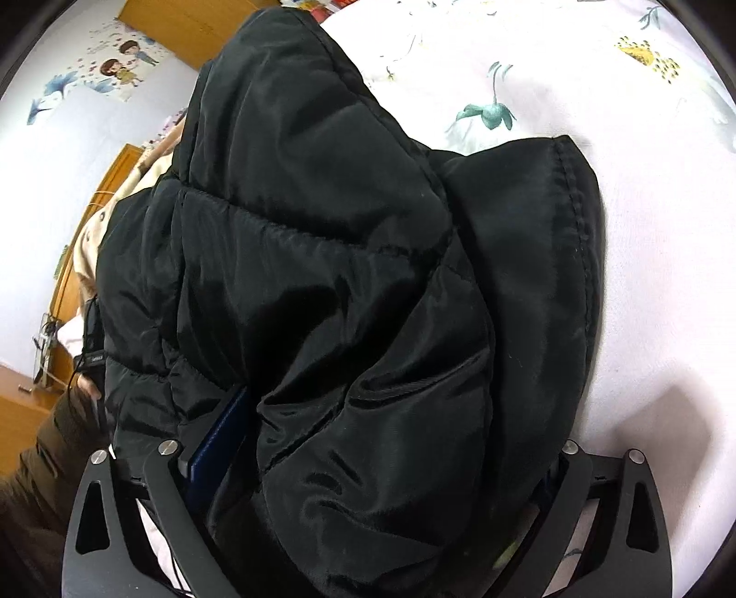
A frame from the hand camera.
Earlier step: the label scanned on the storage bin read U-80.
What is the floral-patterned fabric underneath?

The black quilted item

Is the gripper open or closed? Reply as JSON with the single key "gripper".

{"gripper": "open"}

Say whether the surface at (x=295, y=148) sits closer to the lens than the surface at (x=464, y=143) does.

yes

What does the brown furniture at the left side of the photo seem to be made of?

Wood

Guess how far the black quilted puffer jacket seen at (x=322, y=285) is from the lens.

roughly 7.8 centimetres

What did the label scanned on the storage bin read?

The label on the storage bin read U-80.

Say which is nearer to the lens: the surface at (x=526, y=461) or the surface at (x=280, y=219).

the surface at (x=526, y=461)

